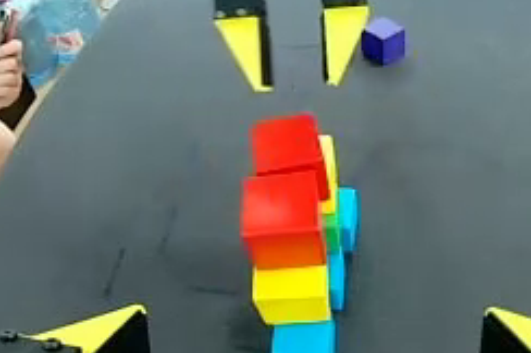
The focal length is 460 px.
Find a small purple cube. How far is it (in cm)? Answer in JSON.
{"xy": [386, 38], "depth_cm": 40.6}
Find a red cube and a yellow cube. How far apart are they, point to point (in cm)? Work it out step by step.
Red cube: at (279, 223), depth ~ 17.7 cm
Yellow cube: at (288, 295), depth ~ 18.5 cm
Difference across the image ~ 3.2 cm
Depth difference = 18.5 - 17.7 = 0.8 cm
Straight-line distance = sqrt(difference across the image**2 + depth difference**2) = sqrt(3.2**2 + 0.8**2) = 3.3 cm
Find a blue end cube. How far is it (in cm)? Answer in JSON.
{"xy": [303, 345], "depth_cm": 22.5}
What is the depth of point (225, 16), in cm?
21.0
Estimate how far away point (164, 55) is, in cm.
48.5
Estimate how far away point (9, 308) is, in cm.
28.1
